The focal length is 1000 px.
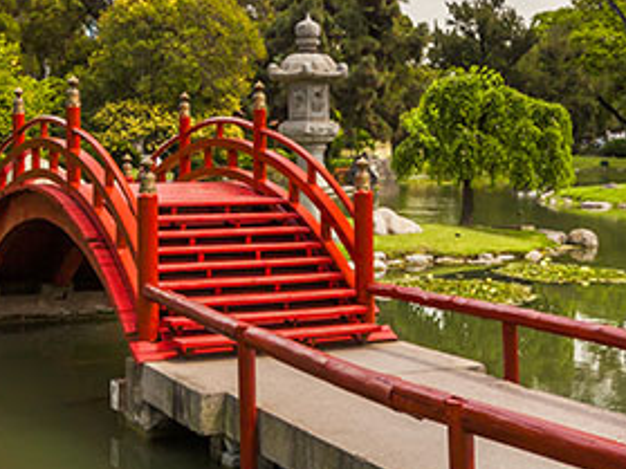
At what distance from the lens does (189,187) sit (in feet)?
34.0

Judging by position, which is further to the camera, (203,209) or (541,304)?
(541,304)

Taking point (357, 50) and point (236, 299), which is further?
point (357, 50)

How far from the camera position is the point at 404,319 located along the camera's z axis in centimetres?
1418

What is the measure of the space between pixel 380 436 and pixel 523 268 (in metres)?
11.3

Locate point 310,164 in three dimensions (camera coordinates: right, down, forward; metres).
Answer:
(-0.03, -0.71, 10.00)

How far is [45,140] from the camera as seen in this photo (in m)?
11.0

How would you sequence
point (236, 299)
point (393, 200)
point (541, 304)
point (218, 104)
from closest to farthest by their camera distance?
point (236, 299) < point (541, 304) < point (218, 104) < point (393, 200)

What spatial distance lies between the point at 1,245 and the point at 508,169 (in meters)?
11.6

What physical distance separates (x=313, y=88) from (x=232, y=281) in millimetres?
5328

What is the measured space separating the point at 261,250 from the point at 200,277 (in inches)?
24.8

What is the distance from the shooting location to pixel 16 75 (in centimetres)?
2712

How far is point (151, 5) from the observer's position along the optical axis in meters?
25.5

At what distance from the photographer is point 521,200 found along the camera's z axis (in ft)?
105

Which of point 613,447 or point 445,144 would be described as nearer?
point 613,447

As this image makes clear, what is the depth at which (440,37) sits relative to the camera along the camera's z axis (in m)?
47.9

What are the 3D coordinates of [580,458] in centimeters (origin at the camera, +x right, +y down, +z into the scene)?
(101, 83, 402)

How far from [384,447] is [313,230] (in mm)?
3896

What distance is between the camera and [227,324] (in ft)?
22.3

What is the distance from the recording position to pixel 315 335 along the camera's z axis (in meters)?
8.41

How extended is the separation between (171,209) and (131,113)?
51.2ft

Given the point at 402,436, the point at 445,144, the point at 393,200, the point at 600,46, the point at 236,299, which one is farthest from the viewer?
the point at 600,46

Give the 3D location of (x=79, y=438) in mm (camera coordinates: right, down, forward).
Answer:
(-2014, 1724, 8775)
